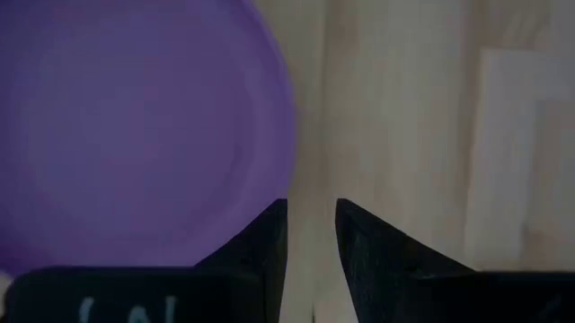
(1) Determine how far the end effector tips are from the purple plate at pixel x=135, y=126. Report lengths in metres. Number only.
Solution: 0.149
